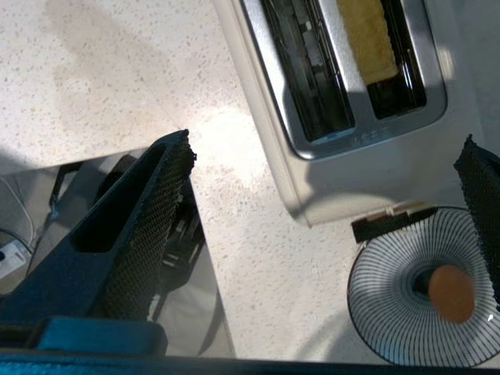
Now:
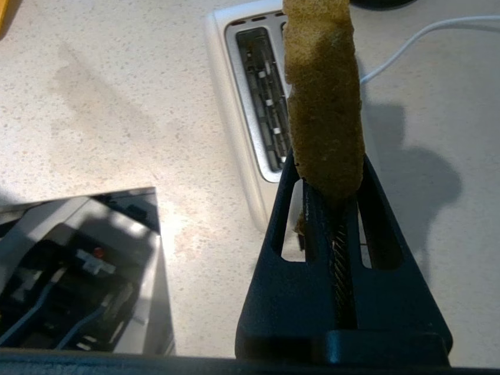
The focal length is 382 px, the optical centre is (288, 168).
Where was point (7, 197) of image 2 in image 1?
[26, 161]
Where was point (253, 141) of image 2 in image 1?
[275, 97]
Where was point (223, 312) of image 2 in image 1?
[275, 281]
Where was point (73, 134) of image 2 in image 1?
[79, 83]
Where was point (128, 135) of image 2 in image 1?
[141, 79]
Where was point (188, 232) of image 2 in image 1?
[225, 193]
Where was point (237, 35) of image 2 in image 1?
out of view
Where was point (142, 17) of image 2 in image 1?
out of view
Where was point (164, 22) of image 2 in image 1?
out of view
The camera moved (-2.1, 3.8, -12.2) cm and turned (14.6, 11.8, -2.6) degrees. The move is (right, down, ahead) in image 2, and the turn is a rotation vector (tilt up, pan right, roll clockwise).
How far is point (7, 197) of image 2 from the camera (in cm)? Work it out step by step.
In image 1: (26, 161)
Lens distortion: small
Corrected for the turn = (26, 161) rotated by (-14.6, -11.8, 2.6) degrees = (-123, 252)
Disparity in x = -123 - 7 = -130 px
Pixels from centre = -123 - 288 = -411 px
Depth = (focal length · move right - pixels from centre · move ahead) / disparity = (382 · (-2.1) - (-411) · (-12.2)) / (-130) = (-802.2 - 5014.2) / (-130) = -5816.4 / (-130) = 44.7 cm
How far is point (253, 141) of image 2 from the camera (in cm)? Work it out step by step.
In image 1: (275, 97)
Lens distortion: small
Corrected for the turn = (275, 97) rotated by (-14.6, -11.8, 2.6) degrees = (196, 193)
Disparity in x = 196 - 253 = -57 px
Pixels from centre = 196 - 288 = -92 px
Depth = (focal length · move right - pixels from centre · move ahead) / disparity = (382 · (-2.1) - (-92) · (-12.2)) / (-57) = (-802.2 - 1122.4) / (-57) = -1924.6 / (-57) = 33.8 cm
